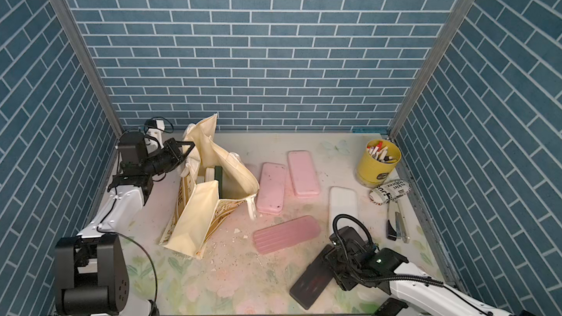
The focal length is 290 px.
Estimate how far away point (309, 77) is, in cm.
106.6
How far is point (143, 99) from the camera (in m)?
1.139
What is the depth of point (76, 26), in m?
0.905
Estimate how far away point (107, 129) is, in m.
1.185
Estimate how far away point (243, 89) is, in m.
1.102
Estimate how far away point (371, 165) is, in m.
0.966
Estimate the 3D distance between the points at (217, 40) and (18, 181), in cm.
69.6
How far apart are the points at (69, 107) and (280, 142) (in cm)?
78.1
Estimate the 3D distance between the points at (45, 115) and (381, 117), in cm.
122.1
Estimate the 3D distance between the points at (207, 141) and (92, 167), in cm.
51.3
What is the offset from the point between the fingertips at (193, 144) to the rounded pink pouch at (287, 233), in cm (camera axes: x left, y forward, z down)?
-29.2, 10.1, 29.1
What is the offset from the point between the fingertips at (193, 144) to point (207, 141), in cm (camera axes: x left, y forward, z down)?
-4.2, -1.0, -0.8
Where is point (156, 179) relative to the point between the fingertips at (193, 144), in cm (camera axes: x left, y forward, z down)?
8.5, -8.1, 9.8
